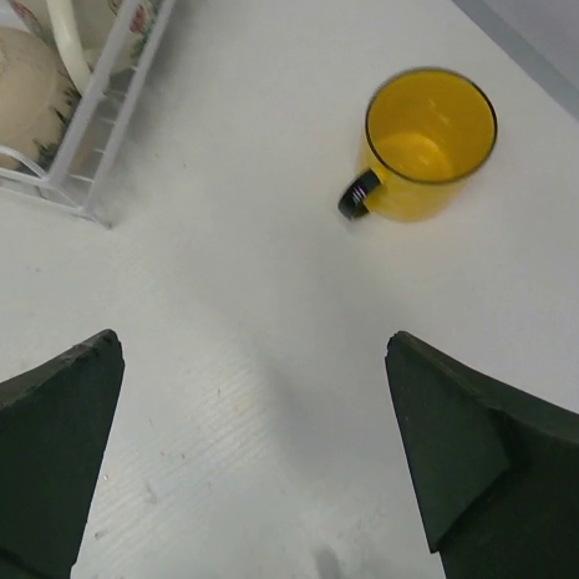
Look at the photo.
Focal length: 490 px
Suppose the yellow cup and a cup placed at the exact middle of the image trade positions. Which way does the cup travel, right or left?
right
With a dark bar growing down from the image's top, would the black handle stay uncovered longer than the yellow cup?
yes
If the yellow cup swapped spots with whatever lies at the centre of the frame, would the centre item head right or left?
right
